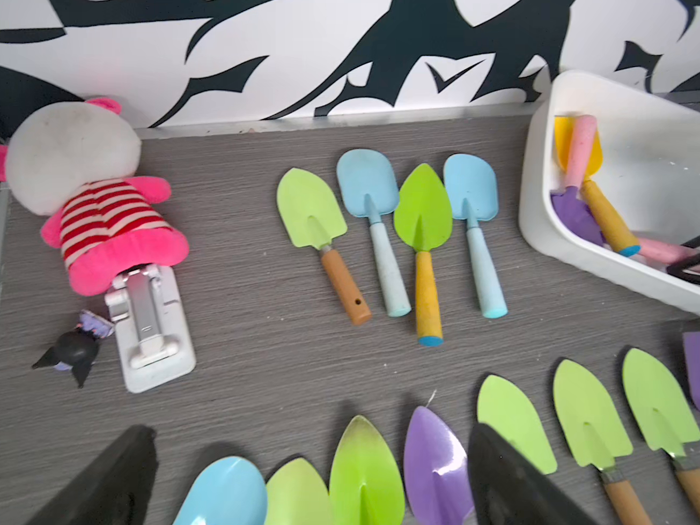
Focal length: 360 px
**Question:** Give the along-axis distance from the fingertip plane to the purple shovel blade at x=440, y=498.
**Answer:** Something like 141 millimeters.

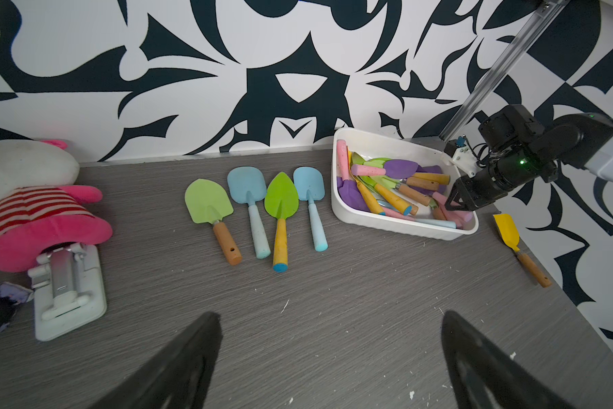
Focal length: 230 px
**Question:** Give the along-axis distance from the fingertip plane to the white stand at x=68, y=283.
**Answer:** Something like 163 millimeters.

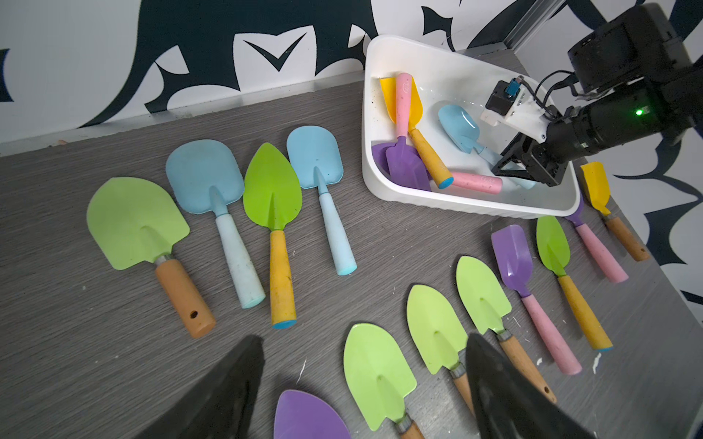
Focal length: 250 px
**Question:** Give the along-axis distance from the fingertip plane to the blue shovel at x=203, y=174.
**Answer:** Something like 218 millimeters.

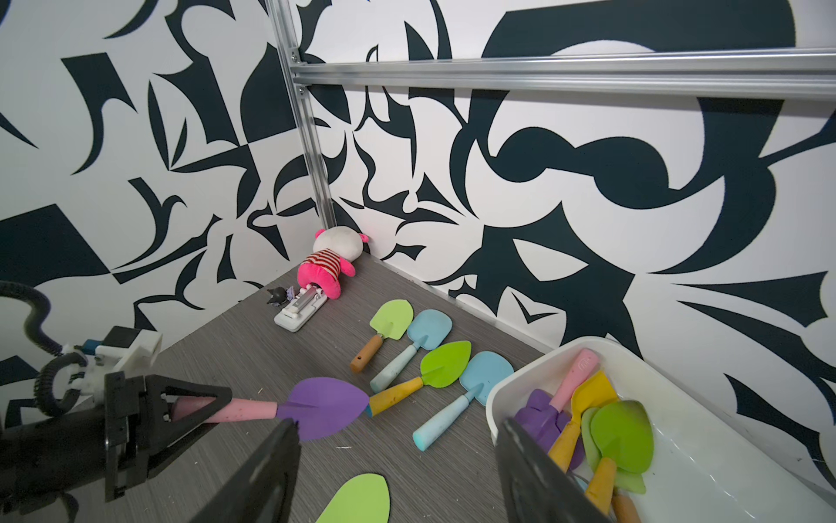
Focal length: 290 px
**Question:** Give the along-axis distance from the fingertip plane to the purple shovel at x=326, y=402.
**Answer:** Something like 188 millimeters.

